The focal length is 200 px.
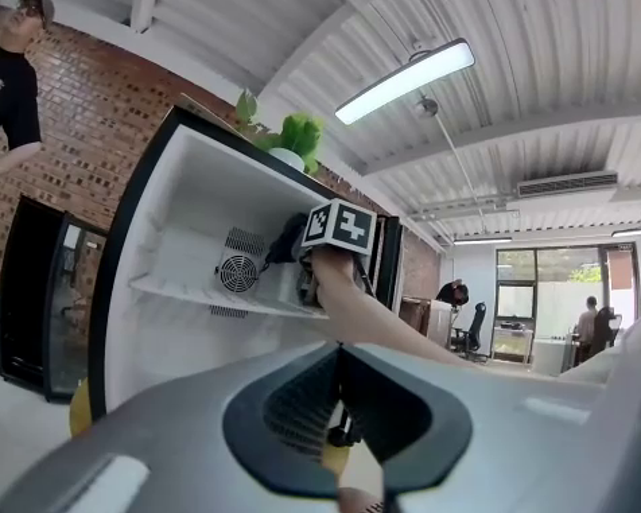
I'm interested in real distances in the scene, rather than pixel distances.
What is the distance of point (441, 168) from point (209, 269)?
3.274 m

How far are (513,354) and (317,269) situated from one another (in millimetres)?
5508

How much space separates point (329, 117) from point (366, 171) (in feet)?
3.401

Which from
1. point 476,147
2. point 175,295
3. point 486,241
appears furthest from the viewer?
point 486,241

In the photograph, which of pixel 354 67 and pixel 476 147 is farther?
pixel 476 147

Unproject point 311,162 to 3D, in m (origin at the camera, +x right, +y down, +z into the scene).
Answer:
(-0.023, -0.223, 0.458)

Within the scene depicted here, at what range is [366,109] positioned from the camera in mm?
1462

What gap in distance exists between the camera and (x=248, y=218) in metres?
0.452

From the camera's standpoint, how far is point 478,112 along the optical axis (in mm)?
1517

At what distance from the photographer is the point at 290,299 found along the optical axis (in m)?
0.522

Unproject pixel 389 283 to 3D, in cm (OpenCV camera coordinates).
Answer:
(13.2, 5.2, 37.8)

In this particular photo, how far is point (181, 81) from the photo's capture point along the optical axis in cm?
133.7

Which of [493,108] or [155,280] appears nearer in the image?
[155,280]

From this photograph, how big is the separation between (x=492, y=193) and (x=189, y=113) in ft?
13.407

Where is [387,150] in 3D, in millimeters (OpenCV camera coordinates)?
(916, -1484, 2555)

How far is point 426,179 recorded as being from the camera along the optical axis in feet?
9.766

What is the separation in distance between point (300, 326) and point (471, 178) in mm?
3459

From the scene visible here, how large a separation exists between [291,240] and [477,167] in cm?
321.7

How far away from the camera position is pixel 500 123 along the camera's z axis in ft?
4.909

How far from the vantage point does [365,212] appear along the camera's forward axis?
273 mm

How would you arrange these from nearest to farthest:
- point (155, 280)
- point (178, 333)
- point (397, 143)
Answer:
point (155, 280) < point (178, 333) < point (397, 143)

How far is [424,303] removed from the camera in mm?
1575

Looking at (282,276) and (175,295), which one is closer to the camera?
(175,295)
